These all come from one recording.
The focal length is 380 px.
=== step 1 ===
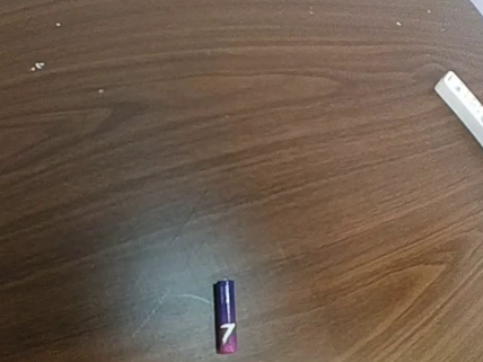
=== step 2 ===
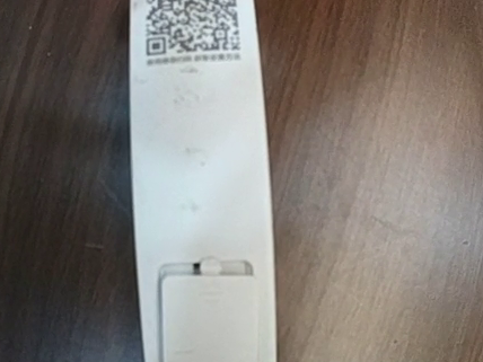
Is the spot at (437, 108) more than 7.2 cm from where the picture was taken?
yes

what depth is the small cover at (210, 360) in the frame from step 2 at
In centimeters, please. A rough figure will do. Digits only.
9

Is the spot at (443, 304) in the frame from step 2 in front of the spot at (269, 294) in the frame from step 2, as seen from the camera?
no

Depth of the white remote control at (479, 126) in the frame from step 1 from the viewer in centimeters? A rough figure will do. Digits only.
38

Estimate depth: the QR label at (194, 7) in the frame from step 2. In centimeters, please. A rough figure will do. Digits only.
10

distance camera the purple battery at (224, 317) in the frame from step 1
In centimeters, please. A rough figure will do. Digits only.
21

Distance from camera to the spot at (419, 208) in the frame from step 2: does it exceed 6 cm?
yes

